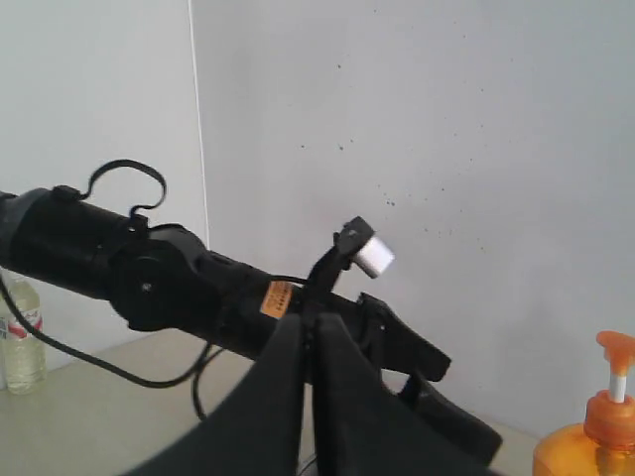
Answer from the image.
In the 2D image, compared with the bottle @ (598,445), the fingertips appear higher.
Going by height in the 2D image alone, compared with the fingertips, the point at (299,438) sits lower.
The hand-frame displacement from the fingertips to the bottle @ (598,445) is 202 mm to the right, 202 mm down and 166 mm forward.
